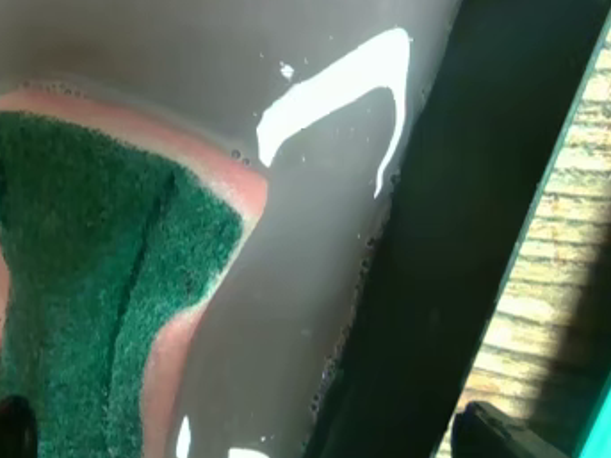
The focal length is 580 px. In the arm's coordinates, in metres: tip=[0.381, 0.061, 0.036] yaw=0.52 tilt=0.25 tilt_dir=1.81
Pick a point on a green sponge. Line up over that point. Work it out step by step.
Green sponge: pixel (102, 273)
Going straight down, the gripper lands at: (229, 333)
Error right in the picture ≈ -0.024 m
Error up in the picture ≈ 0.023 m
Picture right, in the arm's axes = (cos(yaw), sin(yaw)) = (cos(0.52), sin(0.52)) = (0.868, 0.497)
Picture up, in the arm's axes = (-sin(yaw), cos(yaw)) = (-0.497, 0.868)
Move = error right × picture right + error up × picture up = -0.024 × (0.868, 0.497) + 0.023 × (-0.497, 0.868) = (-0.032, 0.008) m
Target = tip + move = (0.381, 0.061) + (-0.032, 0.008) = (0.349, 0.069) m
Distance to move = √((-0.032)² + 0.008²) = 0.033 m
Lined up before the move (within 0.02 m)? 0.033 ≥ 0.02, so no
